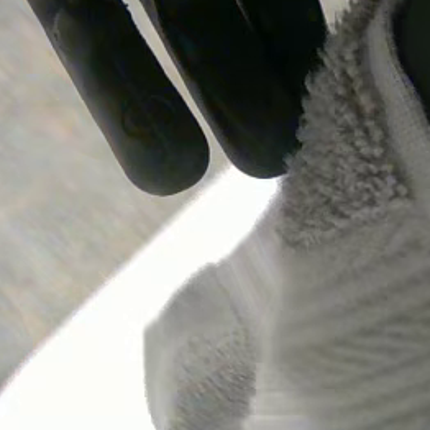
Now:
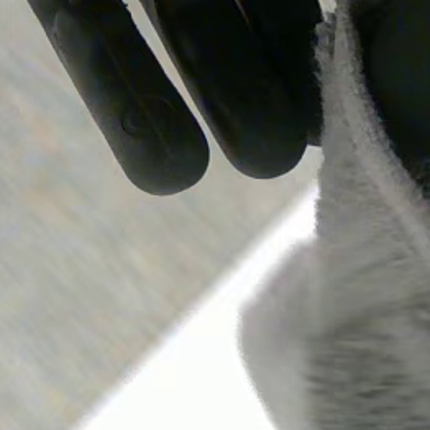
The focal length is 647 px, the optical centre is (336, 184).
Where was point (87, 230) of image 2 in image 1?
[89, 145]
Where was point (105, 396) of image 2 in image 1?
[105, 280]
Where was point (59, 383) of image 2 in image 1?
[68, 268]
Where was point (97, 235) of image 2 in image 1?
[97, 149]
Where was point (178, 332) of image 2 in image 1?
[164, 232]
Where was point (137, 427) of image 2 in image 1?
[128, 305]
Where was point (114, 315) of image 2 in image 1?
[112, 216]
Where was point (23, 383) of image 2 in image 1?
[38, 267]
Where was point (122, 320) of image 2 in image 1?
[118, 220]
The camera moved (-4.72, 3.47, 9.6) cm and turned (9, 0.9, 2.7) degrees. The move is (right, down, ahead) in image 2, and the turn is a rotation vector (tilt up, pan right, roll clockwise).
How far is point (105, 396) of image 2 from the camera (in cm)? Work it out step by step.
Same point in image 1: (105, 280)
Lens distortion: small
With the camera's turn undone = (105, 280) rotated by (-9, -0.9, -2.7) degrees = (92, 400)
Disparity in x = 92 - 105 = -13 px
Pixels from centre = 92 - 336 = -244 px
Depth = (focal length × move right - pixels from centre × move ahead) / disparity = (647 × (-4.72) - (-244) × 9.6) / (-13) = (-3053.84 - (-2342.4)) / (-13) = -711.44 / (-13) = 54.7 cm
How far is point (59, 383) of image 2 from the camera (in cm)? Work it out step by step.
Same point in image 1: (68, 268)
Lens distortion: small
With the camera's turn undone = (68, 268) rotated by (-9, -0.9, -2.7) degrees = (53, 389)
Disparity in x = 53 - 59 = -6 px, too small to triangulate
Estimated depth ≈ 54.2 cm
